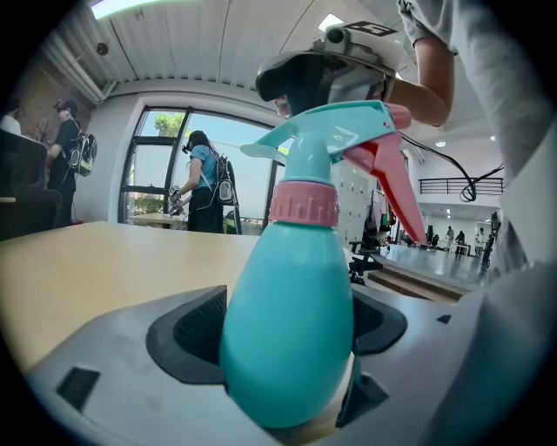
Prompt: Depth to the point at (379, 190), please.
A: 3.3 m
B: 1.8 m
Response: A

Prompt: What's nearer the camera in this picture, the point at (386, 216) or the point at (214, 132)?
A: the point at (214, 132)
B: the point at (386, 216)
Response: A

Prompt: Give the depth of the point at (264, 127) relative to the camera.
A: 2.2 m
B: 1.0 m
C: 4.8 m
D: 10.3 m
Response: A

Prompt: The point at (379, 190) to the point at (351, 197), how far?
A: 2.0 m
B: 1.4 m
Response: A

